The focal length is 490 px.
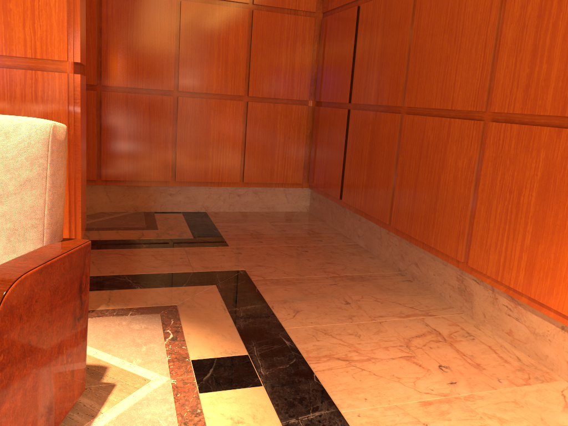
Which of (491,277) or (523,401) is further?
(491,277)

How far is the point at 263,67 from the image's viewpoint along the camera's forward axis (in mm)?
4469

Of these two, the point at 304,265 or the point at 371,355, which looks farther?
the point at 304,265

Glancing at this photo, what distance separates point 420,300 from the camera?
2839 millimetres

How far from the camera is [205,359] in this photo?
2039mm

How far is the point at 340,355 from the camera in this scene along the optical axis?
84.6 inches

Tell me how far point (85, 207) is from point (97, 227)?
1499 millimetres

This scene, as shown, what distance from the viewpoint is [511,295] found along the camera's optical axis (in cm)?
233

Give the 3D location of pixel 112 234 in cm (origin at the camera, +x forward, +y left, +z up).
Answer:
(368, 128, -31)

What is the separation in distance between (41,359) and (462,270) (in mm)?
2088

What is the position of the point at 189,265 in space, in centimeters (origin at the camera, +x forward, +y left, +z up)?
(314, 60, -46)

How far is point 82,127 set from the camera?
221 centimetres

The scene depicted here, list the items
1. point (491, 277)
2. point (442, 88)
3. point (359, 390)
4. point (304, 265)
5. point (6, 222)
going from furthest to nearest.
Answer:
point (304, 265), point (442, 88), point (491, 277), point (359, 390), point (6, 222)

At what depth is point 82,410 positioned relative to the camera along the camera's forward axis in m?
1.66

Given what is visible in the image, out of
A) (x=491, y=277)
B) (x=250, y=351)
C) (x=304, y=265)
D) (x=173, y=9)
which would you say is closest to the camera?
(x=250, y=351)

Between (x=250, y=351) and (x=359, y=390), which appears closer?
(x=359, y=390)

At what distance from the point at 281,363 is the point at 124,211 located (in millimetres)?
2793

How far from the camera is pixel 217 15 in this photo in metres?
4.26

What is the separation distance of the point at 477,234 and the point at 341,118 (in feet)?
6.08

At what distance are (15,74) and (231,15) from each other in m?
2.63

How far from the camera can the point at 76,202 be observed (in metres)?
2.18

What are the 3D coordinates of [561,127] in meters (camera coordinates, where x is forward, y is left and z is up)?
(2.07, -1.17, 0.28)

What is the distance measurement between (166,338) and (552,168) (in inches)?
72.0
